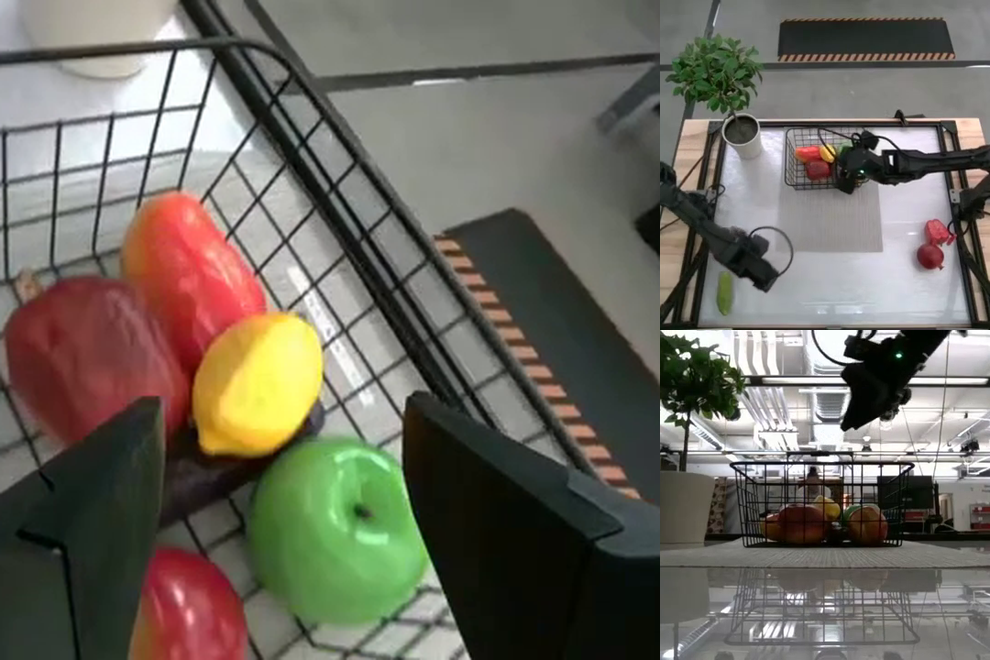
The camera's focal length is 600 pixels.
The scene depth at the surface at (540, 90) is 2.66 metres.
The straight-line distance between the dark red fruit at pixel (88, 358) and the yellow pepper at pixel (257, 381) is 0.07 metres.
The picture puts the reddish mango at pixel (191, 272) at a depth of 0.28 metres.
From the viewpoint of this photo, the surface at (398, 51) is 2.29 metres away.
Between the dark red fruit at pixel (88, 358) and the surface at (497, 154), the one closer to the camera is the dark red fruit at pixel (88, 358).
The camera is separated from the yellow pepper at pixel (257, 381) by 0.24 metres.
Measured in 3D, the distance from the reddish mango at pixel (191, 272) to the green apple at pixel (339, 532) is 0.13 metres.
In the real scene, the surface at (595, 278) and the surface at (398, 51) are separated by 1.07 metres, point to point.
